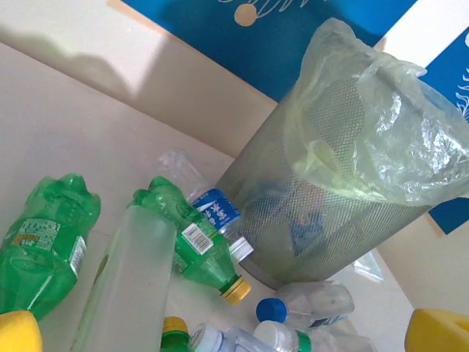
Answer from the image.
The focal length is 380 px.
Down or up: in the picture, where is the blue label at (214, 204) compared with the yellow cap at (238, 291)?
up
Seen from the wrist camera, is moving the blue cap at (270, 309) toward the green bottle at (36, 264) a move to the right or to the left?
left
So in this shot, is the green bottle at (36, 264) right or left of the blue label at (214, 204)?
left
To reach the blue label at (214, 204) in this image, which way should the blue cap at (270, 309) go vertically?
up
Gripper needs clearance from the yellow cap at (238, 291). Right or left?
left
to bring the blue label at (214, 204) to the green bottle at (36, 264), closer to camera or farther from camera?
closer
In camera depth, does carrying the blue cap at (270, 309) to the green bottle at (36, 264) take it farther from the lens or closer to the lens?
closer
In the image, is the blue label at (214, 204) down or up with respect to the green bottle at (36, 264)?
up
